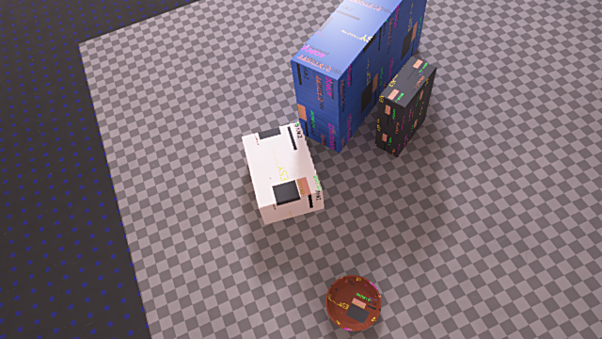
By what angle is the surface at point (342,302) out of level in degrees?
0 deg
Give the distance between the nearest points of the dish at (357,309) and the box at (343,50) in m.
0.154 m
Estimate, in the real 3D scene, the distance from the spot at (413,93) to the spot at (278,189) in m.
0.172 m
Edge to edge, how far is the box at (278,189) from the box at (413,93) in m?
0.082 m
